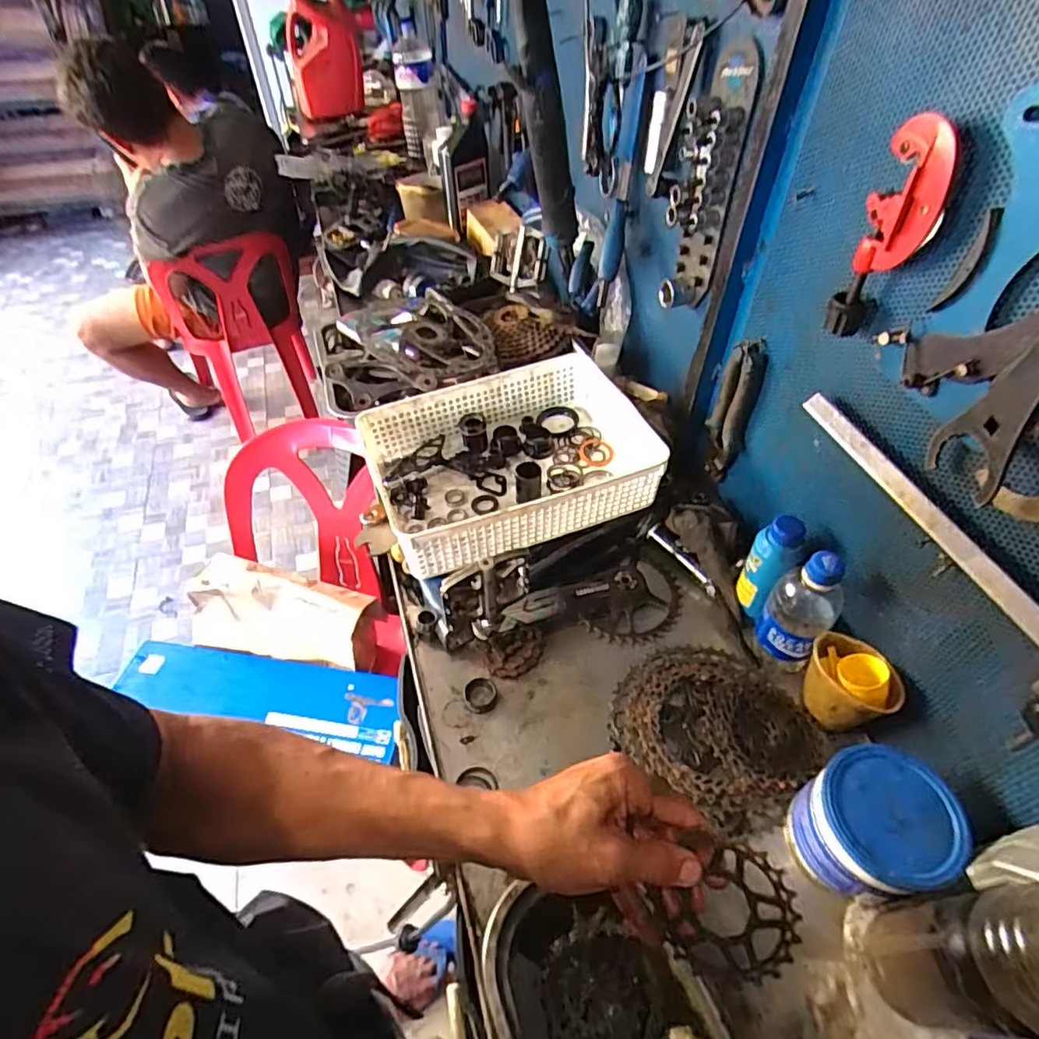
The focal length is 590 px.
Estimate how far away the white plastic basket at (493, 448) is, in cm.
75.7
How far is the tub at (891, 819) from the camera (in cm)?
49.6
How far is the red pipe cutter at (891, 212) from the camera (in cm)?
43.2
